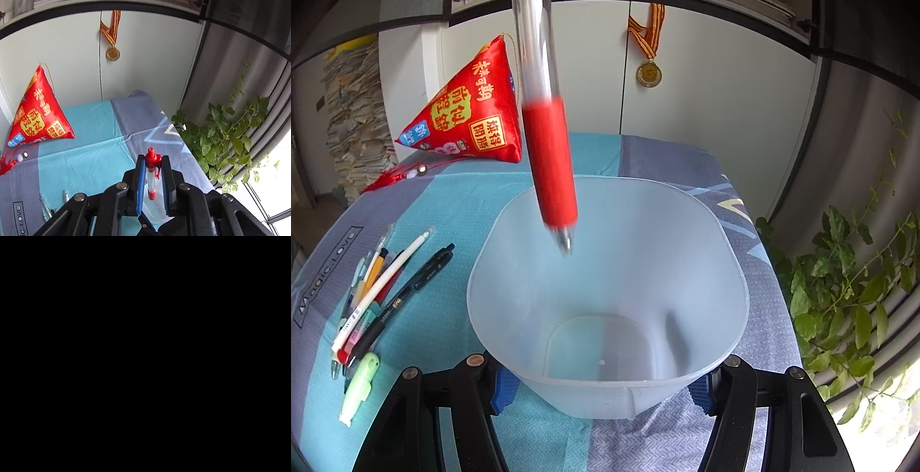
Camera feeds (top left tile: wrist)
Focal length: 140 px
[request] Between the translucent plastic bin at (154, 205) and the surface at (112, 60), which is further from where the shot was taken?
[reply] The surface at (112, 60).
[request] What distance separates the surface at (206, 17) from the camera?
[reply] ~53.2 centimetres.
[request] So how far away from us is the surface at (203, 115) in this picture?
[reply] ~83.8 centimetres.
